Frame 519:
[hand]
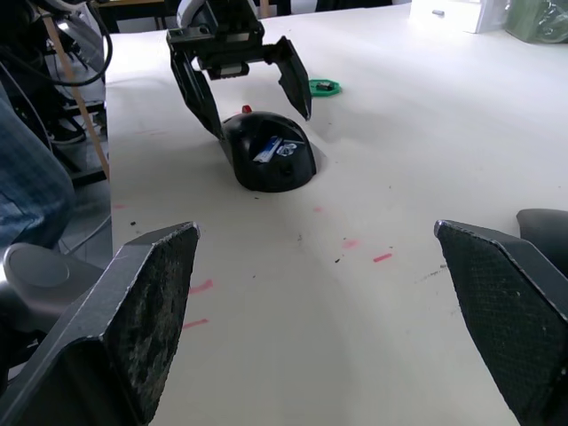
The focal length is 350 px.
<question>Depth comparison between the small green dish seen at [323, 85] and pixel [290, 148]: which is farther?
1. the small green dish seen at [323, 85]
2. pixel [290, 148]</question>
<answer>1.</answer>
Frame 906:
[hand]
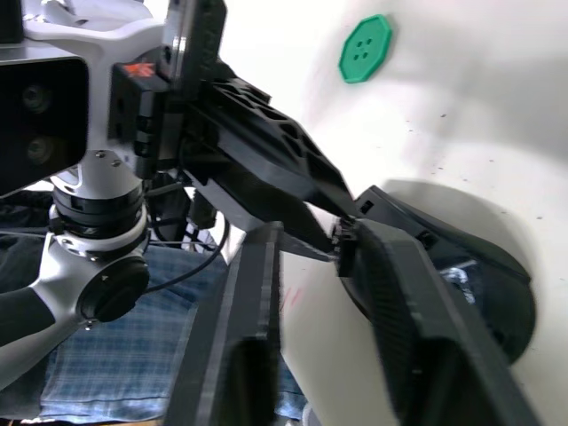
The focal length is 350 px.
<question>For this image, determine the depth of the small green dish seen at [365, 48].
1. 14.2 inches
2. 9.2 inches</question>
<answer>2.</answer>
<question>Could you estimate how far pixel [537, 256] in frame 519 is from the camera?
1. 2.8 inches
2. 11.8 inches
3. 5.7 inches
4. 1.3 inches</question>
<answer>1.</answer>
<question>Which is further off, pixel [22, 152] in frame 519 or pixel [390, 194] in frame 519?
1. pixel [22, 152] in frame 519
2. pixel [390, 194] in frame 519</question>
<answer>1.</answer>
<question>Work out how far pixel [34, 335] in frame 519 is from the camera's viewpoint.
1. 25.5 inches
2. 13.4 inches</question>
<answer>2.</answer>
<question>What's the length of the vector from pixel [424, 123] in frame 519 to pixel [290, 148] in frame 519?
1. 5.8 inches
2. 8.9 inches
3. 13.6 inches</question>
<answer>1.</answer>
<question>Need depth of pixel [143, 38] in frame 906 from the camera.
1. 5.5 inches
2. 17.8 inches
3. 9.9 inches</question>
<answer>1.</answer>
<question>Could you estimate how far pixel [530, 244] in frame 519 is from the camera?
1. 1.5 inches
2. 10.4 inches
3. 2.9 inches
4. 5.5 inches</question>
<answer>3.</answer>
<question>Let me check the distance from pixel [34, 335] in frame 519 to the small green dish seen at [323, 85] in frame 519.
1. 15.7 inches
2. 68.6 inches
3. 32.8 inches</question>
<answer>1.</answer>
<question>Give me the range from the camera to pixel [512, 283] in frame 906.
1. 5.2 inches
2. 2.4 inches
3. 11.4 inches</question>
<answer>1.</answer>
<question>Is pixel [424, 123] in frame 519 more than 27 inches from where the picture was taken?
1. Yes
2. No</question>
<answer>2.</answer>
